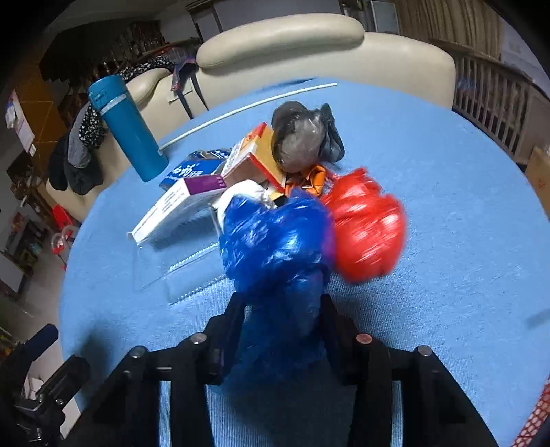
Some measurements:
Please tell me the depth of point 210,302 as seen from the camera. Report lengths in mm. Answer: 157
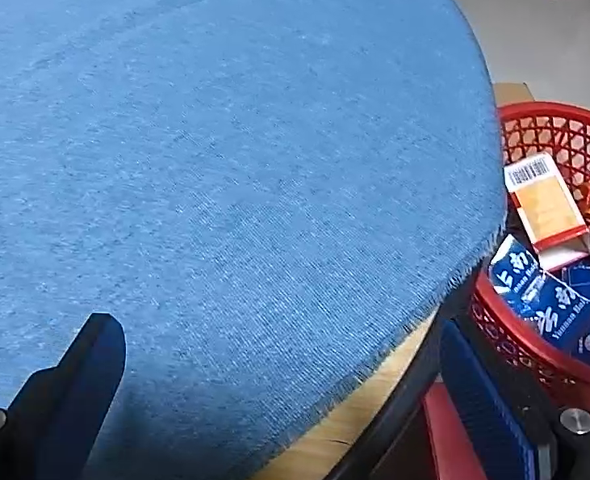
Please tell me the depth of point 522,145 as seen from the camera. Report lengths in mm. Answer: 374
